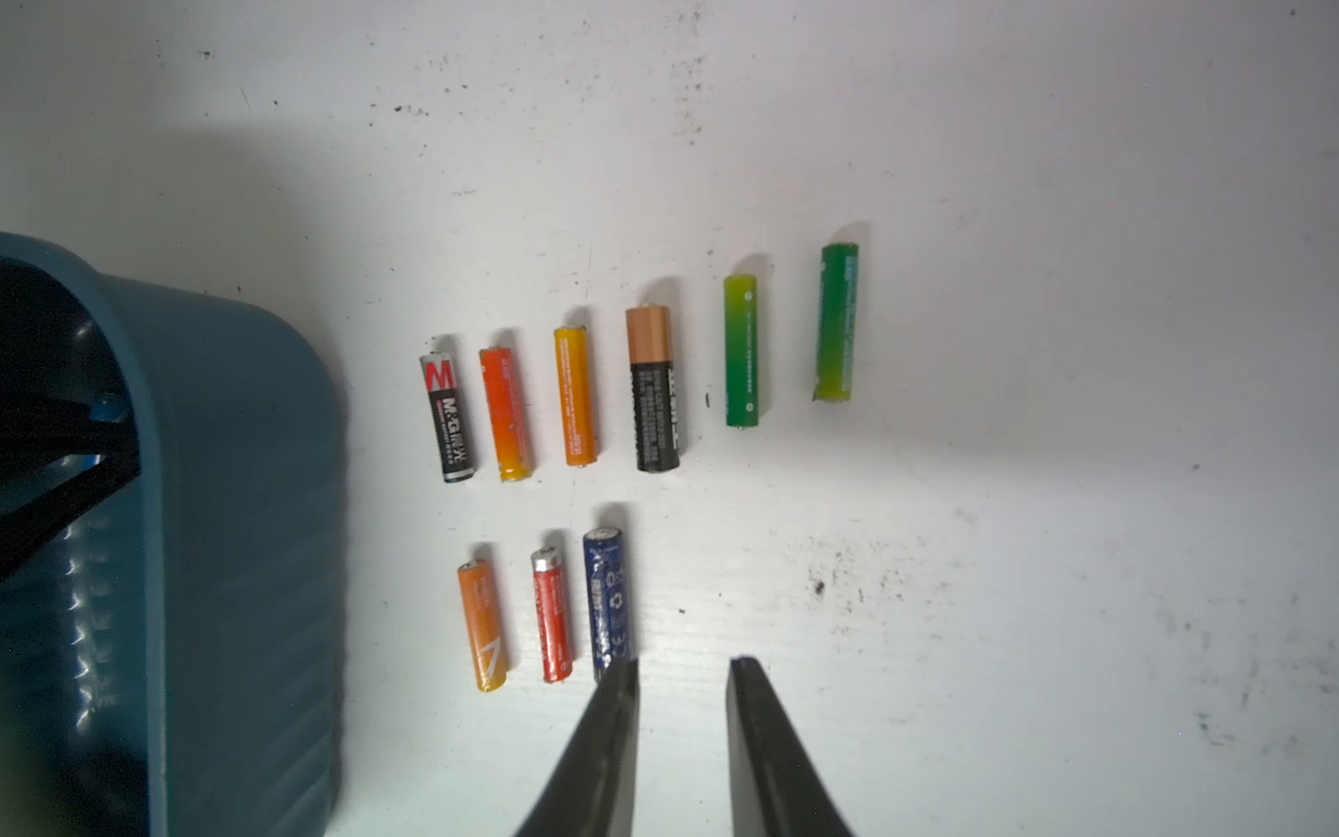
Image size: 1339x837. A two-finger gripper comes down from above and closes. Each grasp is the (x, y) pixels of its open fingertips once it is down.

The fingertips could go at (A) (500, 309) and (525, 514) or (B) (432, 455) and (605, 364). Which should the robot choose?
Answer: A

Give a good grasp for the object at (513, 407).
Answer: [[497, 312], [524, 511]]

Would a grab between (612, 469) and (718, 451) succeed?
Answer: Yes

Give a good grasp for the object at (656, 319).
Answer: [[656, 521], [669, 248]]

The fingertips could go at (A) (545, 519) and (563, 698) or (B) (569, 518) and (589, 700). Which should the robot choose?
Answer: A

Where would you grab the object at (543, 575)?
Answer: [[546, 497], [565, 718]]

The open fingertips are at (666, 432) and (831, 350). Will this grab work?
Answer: No

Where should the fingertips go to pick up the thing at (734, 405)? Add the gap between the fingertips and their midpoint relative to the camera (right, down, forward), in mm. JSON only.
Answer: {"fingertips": [[729, 244], [747, 459]], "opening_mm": 63, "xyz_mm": [22, -19, 148]}

